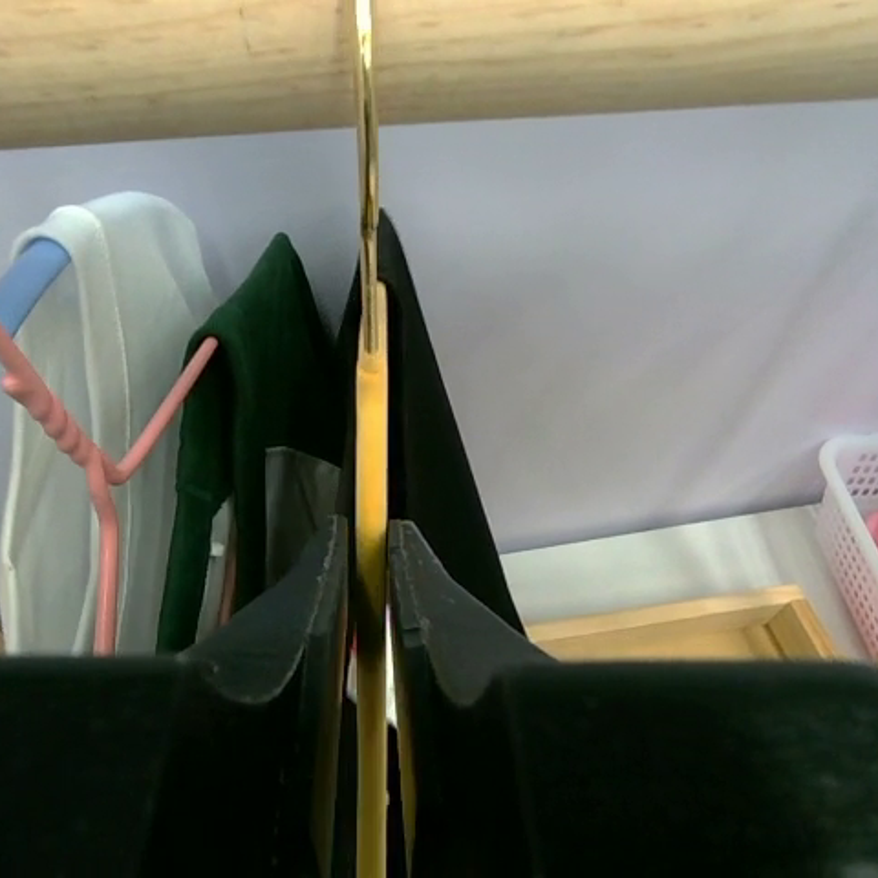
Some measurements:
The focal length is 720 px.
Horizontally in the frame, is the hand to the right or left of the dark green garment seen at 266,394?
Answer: Right.
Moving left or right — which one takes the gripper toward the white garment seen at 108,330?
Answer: Left.
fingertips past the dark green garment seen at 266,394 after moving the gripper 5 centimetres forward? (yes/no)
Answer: No.
